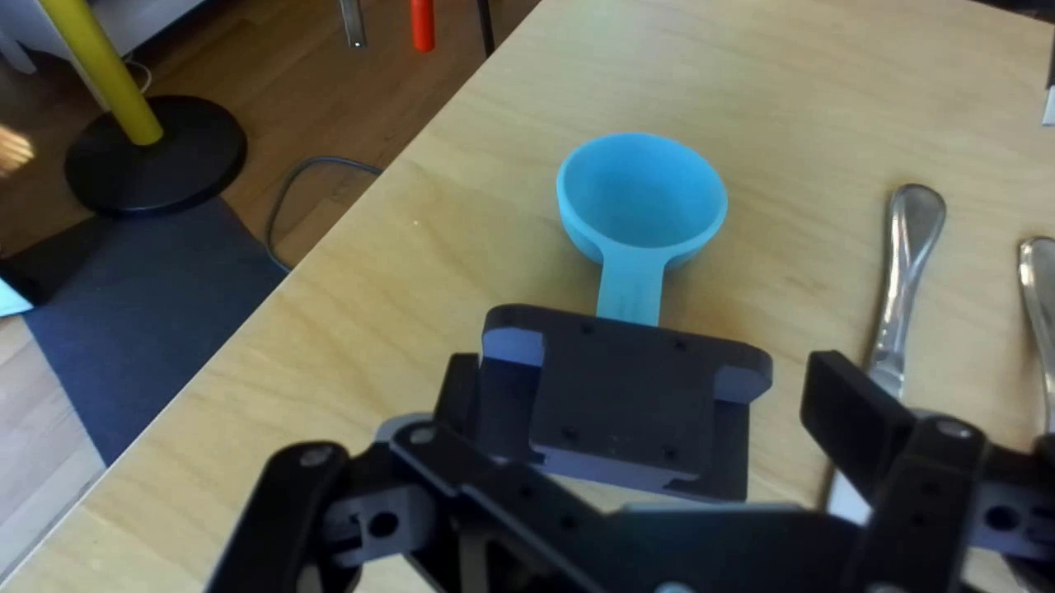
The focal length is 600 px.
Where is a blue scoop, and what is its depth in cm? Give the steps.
Location: (644, 189)
Edge pixels: (557, 175), (683, 257)
Size in pixels = √((683 − 557)² + (257 − 175)²) = 150 px
Physical size ≈ 6.0 cm
Distance from the camera = focal length × physical size ÷ size in pixels = 600 × 6.0 ÷ 150 = 24.0 cm
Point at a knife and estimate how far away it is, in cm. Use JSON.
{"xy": [899, 297], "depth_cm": 26.3}
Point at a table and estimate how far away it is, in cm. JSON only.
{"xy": [791, 91], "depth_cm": 34.2}
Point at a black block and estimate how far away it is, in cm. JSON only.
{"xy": [623, 394], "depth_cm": 18.3}
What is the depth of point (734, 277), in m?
0.269
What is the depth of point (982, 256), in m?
0.284
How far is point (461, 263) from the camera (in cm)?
26.5
